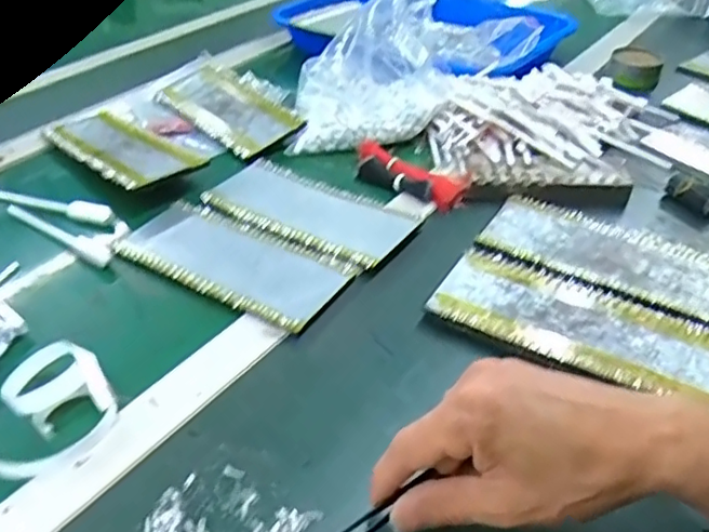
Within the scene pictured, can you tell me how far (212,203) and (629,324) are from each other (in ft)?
1.22

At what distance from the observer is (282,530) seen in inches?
14.23

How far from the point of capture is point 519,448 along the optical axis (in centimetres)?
30.0

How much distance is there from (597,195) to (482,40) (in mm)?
254

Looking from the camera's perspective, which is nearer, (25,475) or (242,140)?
(25,475)

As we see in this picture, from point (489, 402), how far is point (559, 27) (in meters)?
0.71

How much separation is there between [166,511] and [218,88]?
0.53 meters

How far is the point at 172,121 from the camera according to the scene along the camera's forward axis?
0.73 metres

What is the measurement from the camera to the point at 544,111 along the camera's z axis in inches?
26.50

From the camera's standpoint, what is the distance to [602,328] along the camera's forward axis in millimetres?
462

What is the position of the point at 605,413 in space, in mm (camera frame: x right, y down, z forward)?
(118, 69, 304)

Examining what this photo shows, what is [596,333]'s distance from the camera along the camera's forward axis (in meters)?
0.46

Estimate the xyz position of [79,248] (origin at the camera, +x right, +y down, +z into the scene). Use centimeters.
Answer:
(-23.2, -1.5, 55.0)

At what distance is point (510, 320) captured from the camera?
18.52 inches

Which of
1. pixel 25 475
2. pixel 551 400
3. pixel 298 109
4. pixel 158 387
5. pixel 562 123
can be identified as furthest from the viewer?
pixel 298 109

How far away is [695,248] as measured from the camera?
56.3 centimetres

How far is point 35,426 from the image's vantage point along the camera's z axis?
409 millimetres

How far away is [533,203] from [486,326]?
17.7 centimetres

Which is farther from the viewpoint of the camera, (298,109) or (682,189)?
(298,109)

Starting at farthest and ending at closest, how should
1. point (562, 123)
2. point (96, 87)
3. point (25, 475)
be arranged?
point (96, 87) → point (562, 123) → point (25, 475)

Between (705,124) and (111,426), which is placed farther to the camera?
(705,124)

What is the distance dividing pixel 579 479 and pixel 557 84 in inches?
21.16

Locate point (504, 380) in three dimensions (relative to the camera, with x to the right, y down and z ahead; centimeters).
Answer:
(7.3, 5.6, 31.8)
